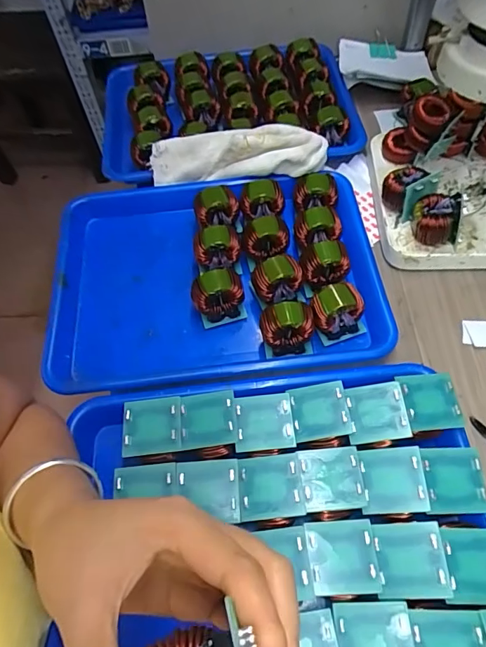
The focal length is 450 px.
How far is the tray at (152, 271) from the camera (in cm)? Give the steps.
Opposite edges: (44, 343), (391, 309)
Real size ≈ 36.1 cm
Size in pixels = √((391 - 44)² + (343 - 309)²) = 349 px
Distance from the camera = focal length · real size / size in pixels = 450 · 36.1 / 349 = 46.5 cm
